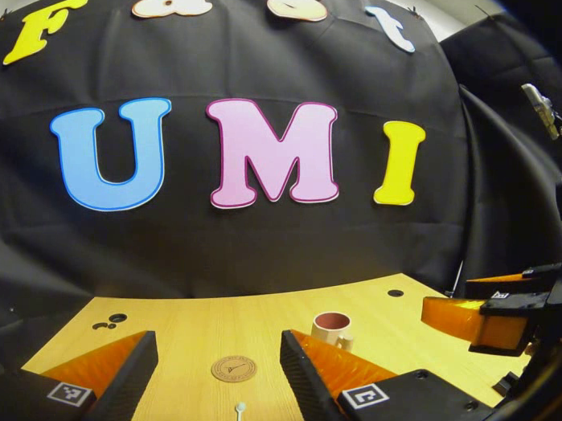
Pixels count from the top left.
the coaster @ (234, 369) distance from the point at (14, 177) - 79.6 centimetres.
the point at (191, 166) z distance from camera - 59.7 centimetres.
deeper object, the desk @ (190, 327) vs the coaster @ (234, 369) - The desk.
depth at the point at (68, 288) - 53.7 centimetres.
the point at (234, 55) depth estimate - 57.9 centimetres.
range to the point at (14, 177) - 41.5 centimetres.
